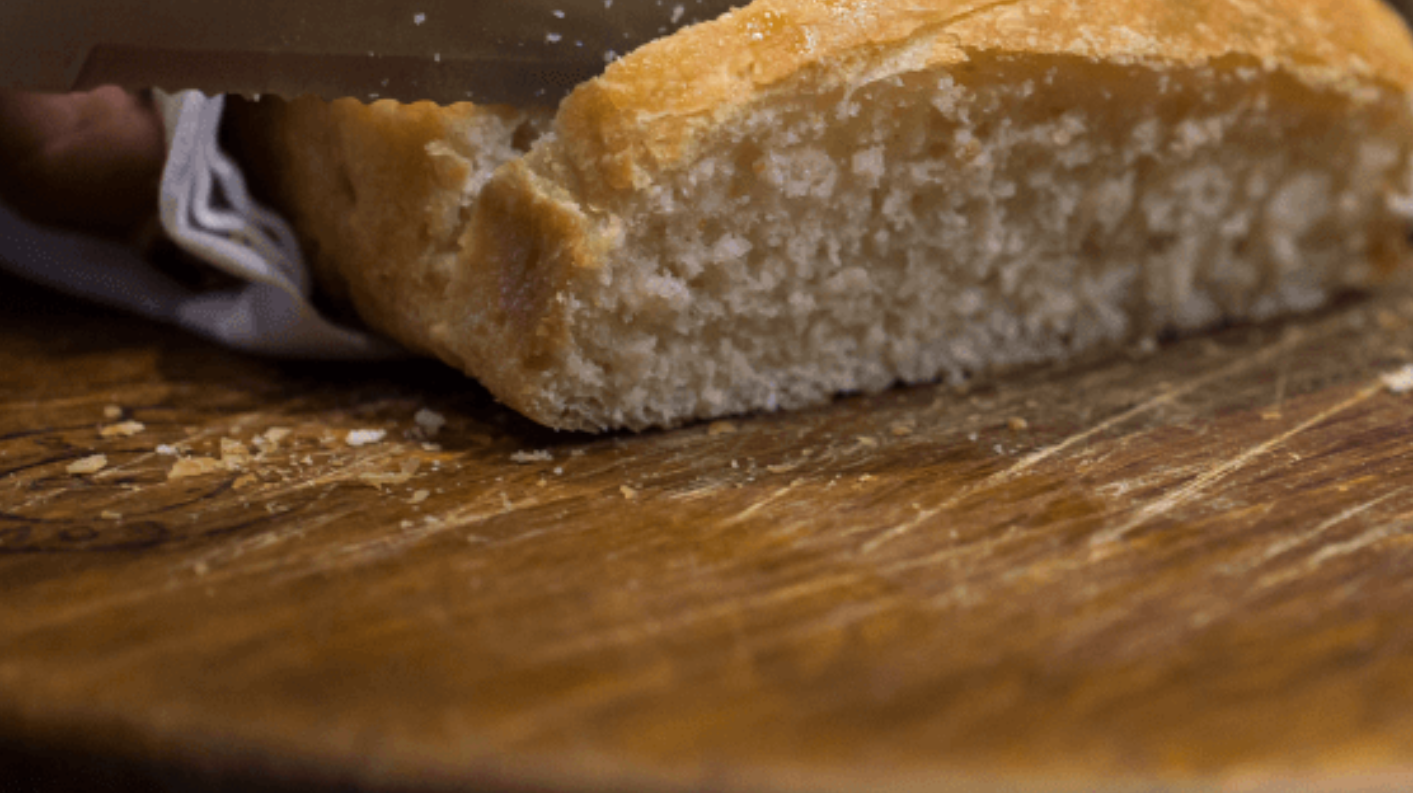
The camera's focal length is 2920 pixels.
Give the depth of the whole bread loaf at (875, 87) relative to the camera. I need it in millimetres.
It's about 309 millimetres away.
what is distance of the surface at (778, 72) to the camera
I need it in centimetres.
Looks like 30.3 centimetres.
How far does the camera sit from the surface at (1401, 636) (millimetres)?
Estimated at 271 millimetres.
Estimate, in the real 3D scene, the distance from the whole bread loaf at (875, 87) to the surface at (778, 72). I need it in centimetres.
Estimated: 1.2 centimetres.
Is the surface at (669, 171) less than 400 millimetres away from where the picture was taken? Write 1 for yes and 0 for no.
1
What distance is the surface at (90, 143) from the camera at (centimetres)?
Close to 33.7 centimetres.
